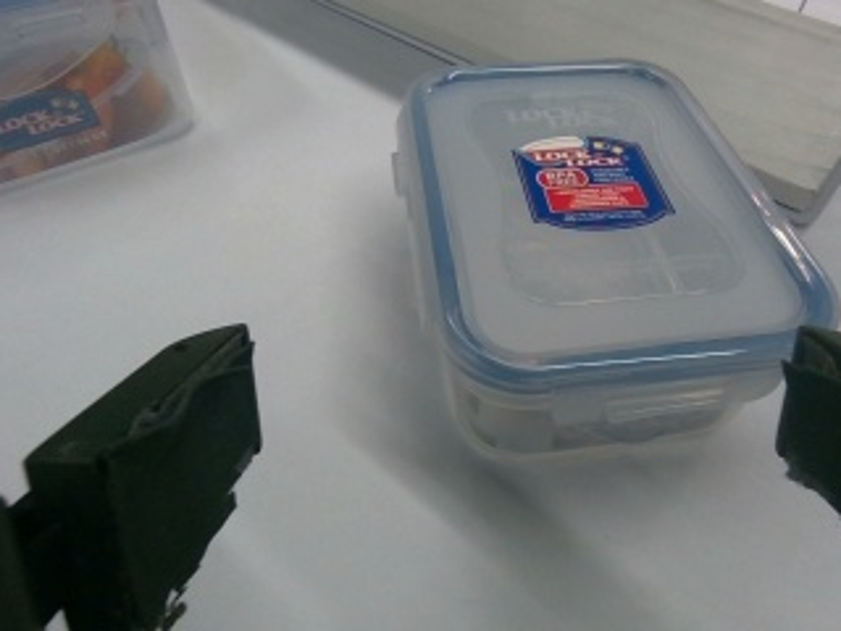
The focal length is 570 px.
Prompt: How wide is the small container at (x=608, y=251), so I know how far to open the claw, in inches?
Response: ~3.7 in

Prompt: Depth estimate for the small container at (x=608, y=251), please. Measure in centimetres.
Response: ~13.8 cm

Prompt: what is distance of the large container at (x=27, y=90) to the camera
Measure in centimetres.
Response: ~19.6 cm

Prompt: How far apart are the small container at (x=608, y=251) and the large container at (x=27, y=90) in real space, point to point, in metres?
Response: ~0.205 m

